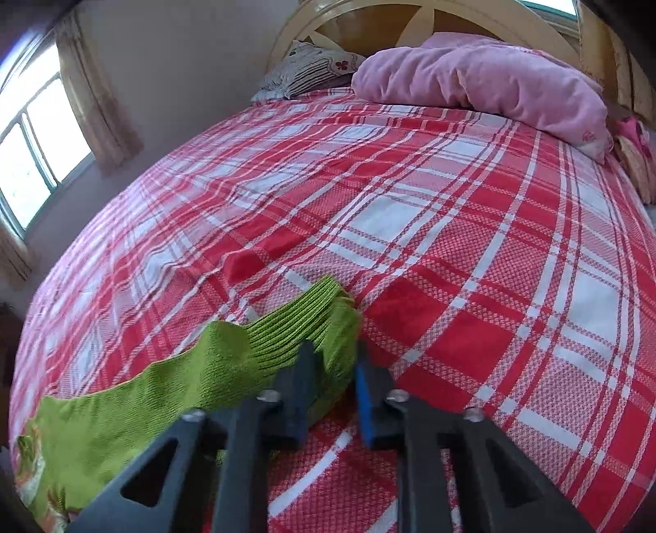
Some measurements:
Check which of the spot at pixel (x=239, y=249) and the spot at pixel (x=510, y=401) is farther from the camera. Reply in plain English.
Of the pair the spot at pixel (x=239, y=249) and the spot at pixel (x=510, y=401), the one farther out is the spot at pixel (x=239, y=249).

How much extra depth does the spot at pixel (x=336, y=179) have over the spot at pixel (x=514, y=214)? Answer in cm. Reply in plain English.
Along the optical axis, the spot at pixel (x=336, y=179) is offset behind the spot at pixel (x=514, y=214) by 10.1 cm.

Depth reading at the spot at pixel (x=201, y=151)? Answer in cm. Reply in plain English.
From the lens, the spot at pixel (x=201, y=151) is about 64.4 cm away.

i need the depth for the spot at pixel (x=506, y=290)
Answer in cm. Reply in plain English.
The depth of the spot at pixel (x=506, y=290) is 13.0 cm.

